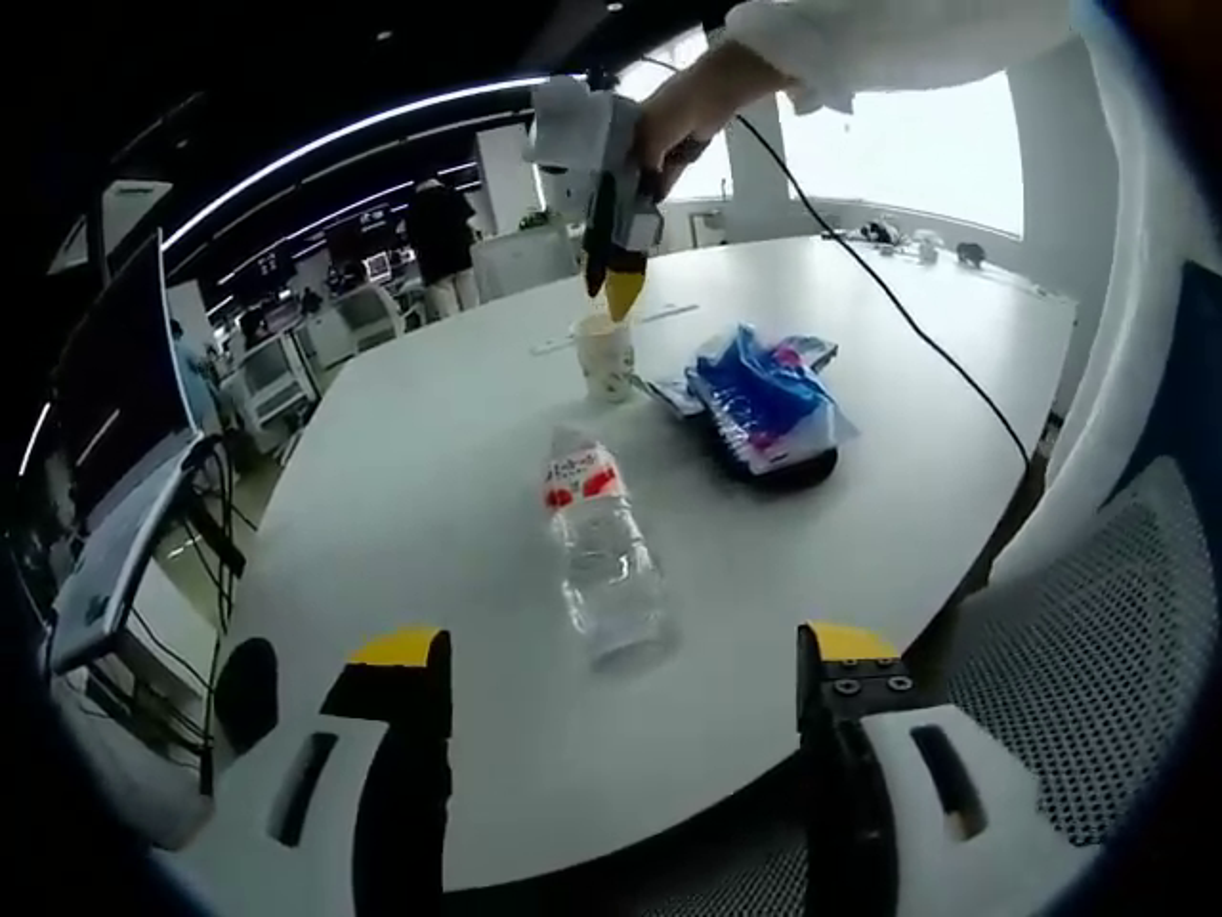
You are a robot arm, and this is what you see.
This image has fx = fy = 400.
the white paper cup located at <604, 342> - width	5.3 cm.
depth of the white paper cup located at <604, 342>	37.6 cm.
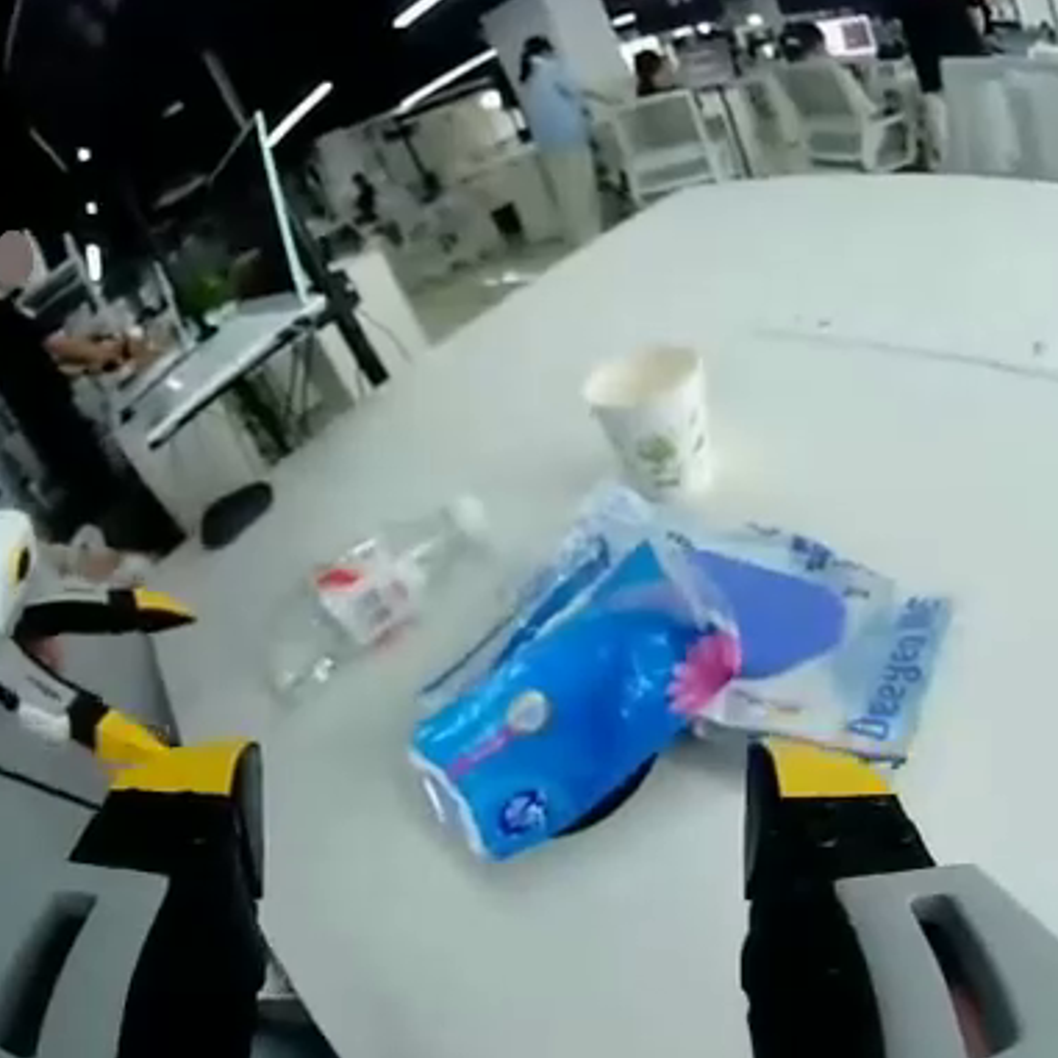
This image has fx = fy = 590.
the bottle located at <362, 598> - width	6.1 cm.
depth of the bottle located at <362, 598>	34.7 cm.
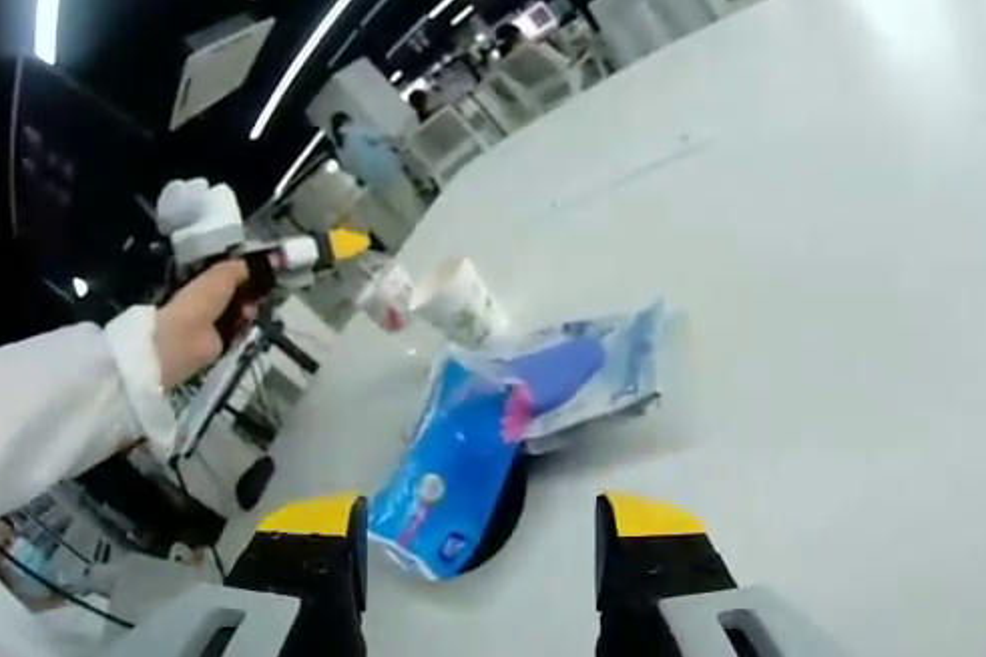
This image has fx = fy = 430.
the cup located at <454, 300> - width	5.6 cm.
depth of the cup located at <454, 300>	38.9 cm.
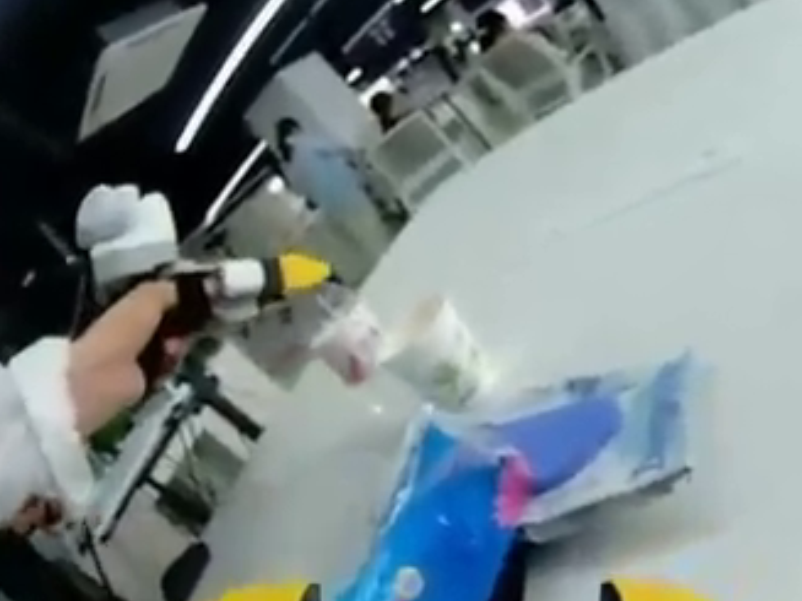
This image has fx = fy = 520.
depth of the cup located at <437, 356>	38.8 cm.
